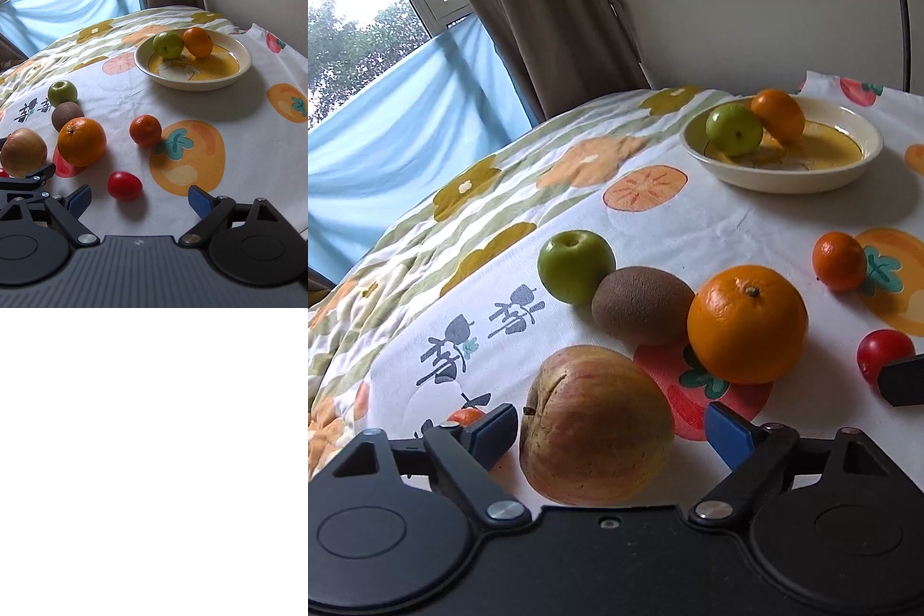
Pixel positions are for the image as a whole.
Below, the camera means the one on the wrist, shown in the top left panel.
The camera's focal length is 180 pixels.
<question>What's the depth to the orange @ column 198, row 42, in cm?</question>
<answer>Close to 24.3 cm.</answer>
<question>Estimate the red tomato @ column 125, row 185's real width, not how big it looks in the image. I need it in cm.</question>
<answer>Around 3.6 cm across.</answer>
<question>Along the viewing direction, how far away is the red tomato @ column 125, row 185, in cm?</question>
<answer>Looks like 17.1 cm.</answer>
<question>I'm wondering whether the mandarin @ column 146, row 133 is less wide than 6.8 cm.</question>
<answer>Yes.</answer>
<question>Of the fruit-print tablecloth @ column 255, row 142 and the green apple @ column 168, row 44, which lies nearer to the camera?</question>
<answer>Going with the fruit-print tablecloth.</answer>
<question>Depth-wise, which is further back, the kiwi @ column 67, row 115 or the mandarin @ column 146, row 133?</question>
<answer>The kiwi is further away.</answer>
